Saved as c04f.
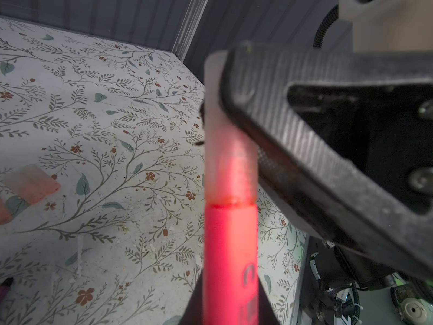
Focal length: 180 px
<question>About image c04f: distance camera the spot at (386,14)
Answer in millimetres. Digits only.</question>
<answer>84</answer>
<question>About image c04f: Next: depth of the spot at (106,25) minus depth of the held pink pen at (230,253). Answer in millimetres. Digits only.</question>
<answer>475</answer>
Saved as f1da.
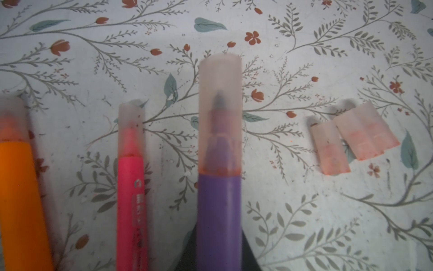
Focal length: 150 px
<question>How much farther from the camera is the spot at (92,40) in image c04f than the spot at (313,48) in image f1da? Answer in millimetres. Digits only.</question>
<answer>313</answer>
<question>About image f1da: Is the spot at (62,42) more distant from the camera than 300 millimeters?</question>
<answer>nope</answer>
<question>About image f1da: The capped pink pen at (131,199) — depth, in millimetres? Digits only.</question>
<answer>88</answer>
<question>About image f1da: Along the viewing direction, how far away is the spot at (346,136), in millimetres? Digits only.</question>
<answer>121</answer>
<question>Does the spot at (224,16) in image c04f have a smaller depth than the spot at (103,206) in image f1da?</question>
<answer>nope</answer>
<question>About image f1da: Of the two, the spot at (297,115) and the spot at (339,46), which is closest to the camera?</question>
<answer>spot at (297,115)</answer>
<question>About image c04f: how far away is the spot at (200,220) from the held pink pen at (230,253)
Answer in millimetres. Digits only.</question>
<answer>274</answer>
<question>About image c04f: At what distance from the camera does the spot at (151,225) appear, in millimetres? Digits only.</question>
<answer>265</answer>
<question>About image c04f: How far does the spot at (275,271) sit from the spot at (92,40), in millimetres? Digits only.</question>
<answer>635</answer>
